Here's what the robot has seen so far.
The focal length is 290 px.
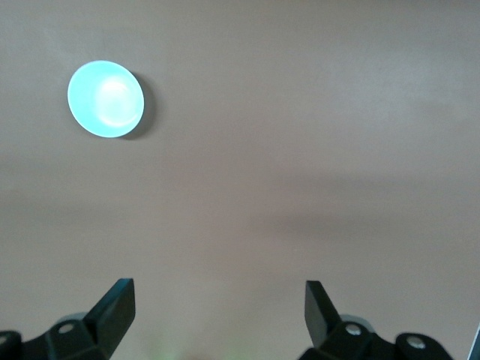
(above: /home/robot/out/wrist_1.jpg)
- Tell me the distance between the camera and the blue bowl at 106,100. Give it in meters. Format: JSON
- {"answer_m": 0.507}
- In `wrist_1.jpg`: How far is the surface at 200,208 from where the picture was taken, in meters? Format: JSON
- {"answer_m": 0.570}
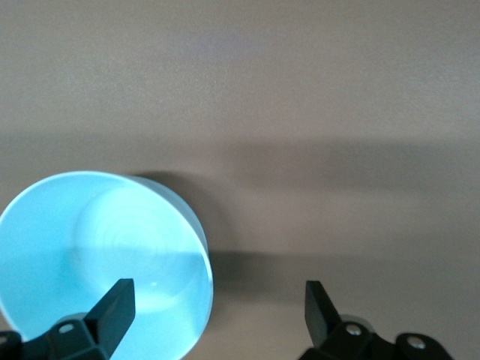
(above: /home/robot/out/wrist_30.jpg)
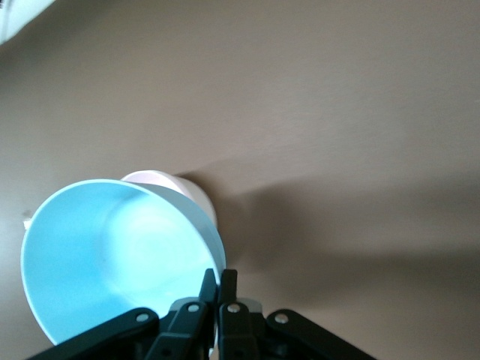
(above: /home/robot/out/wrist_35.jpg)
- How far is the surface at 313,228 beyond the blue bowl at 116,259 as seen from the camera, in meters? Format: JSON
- {"answer_m": 0.074}
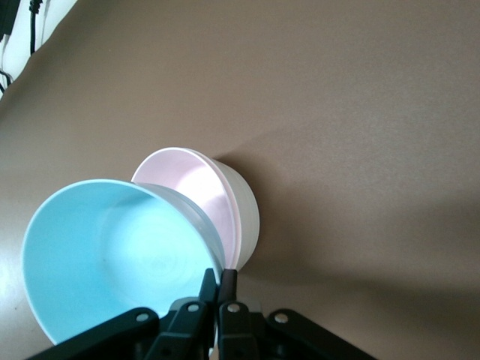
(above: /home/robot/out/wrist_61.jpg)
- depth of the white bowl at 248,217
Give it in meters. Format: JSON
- {"answer_m": 0.217}
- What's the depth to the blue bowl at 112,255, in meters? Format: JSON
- {"answer_m": 0.190}
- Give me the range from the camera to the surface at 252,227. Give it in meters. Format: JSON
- {"answer_m": 0.223}
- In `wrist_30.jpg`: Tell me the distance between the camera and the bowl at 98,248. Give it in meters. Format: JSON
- {"answer_m": 0.190}
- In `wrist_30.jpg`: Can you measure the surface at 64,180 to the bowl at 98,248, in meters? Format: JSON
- {"answer_m": 0.061}
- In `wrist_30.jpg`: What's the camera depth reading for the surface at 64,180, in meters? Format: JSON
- {"answer_m": 0.148}
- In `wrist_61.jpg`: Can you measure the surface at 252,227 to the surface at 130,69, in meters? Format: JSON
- {"answer_m": 0.243}
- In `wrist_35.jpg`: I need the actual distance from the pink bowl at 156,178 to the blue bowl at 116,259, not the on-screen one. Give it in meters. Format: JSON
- {"answer_m": 0.102}
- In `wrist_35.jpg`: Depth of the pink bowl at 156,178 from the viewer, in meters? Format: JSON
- {"answer_m": 0.278}
